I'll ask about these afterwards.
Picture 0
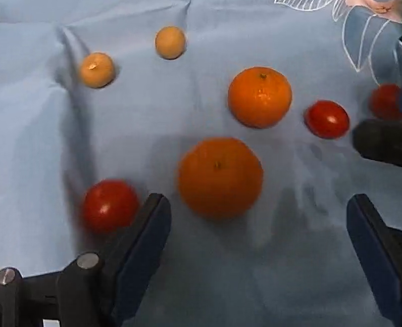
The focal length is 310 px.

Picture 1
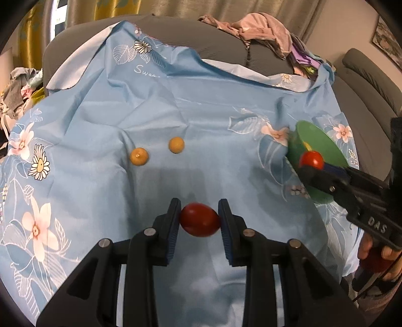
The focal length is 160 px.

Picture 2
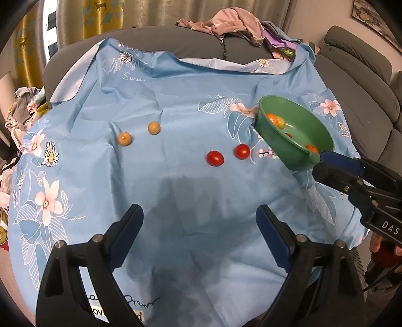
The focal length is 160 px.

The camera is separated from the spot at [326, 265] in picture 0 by 0.159 m.
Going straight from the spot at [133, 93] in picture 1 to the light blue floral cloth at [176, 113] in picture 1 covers 0.130 m.
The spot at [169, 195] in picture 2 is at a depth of 0.225 m.
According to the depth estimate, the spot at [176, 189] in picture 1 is 0.211 m from the camera.
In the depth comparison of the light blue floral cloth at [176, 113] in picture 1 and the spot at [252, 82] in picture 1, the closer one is the light blue floral cloth at [176, 113] in picture 1.
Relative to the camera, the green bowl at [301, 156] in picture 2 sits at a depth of 0.234 m.
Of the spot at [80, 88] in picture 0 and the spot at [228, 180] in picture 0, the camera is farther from the spot at [80, 88] in picture 0.
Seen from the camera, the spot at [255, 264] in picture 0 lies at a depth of 0.163 m.
